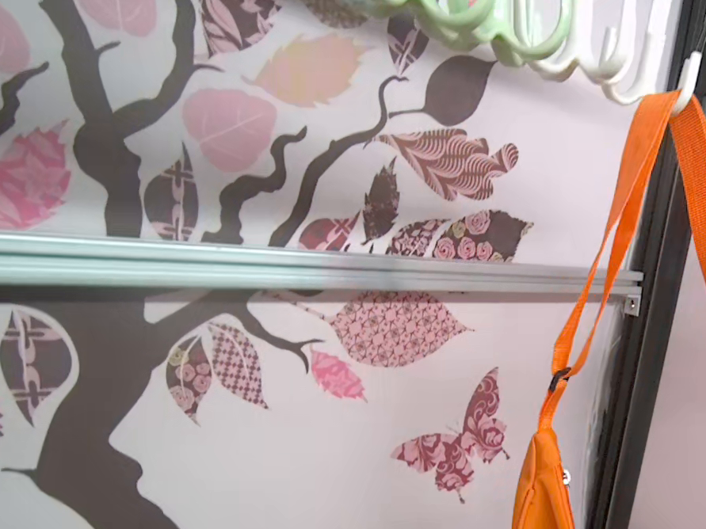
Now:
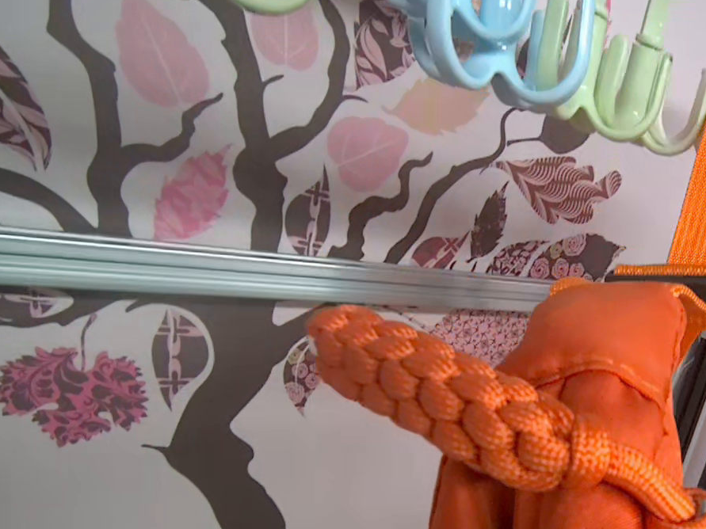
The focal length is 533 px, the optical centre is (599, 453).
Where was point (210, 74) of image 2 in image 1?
[30, 41]
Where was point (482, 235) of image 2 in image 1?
[375, 215]
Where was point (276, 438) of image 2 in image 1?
[165, 450]
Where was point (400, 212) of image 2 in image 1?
[279, 192]
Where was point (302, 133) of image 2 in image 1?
[151, 107]
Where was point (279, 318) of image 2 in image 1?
[152, 315]
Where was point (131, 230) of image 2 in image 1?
out of view
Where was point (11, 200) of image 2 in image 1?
out of view
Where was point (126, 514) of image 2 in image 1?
out of view
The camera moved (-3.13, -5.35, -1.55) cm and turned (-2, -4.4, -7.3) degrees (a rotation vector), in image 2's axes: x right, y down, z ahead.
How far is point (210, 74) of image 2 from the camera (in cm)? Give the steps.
Match in image 1: (30, 41)
Lens distortion: small, but non-square pixels can throw off triangulation
Depth ≈ 37.2 cm
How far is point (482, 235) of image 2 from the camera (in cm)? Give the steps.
Match in image 1: (375, 215)
Lens distortion: small, but non-square pixels can throw off triangulation
Depth ≈ 55.4 cm
